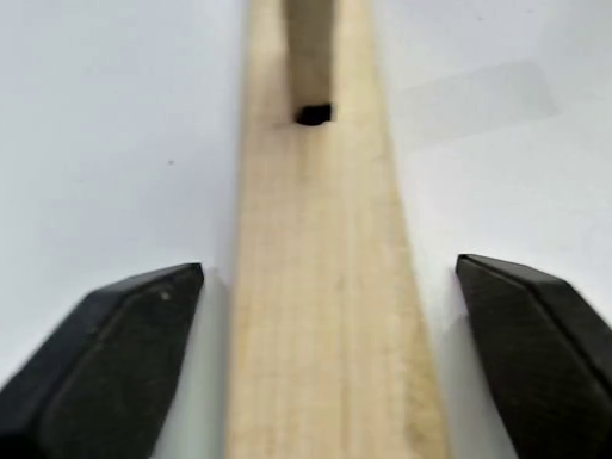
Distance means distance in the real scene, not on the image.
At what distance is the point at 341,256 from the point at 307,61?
0.153 ft

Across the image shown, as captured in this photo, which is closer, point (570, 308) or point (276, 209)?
point (570, 308)

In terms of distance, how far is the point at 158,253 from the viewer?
107 mm

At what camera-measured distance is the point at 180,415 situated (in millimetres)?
81

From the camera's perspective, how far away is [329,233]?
8.6 cm

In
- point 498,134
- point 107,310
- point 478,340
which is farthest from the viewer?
point 498,134

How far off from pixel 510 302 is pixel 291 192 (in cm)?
5.5

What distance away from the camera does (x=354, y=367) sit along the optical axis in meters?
0.07

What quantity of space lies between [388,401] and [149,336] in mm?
50

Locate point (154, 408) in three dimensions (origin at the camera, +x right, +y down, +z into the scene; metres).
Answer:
(-0.032, 0.038, 0.073)

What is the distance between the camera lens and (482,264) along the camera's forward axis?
0.09 m

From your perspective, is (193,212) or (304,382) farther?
(193,212)

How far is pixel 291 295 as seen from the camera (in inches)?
3.17

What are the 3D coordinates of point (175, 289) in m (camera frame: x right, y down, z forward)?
(-0.032, 0.015, 0.086)

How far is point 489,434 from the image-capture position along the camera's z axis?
0.08m

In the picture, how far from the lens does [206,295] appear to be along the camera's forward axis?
9.7cm

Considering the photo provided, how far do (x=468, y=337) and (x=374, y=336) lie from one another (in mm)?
32

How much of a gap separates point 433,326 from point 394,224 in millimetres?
29

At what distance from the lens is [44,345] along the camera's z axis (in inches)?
2.22

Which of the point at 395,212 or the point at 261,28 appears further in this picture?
the point at 261,28

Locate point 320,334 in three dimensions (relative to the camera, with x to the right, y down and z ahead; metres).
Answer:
(0.003, 0.023, 0.076)

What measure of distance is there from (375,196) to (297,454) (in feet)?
0.20

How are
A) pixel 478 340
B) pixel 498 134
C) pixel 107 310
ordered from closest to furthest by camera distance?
pixel 107 310, pixel 478 340, pixel 498 134
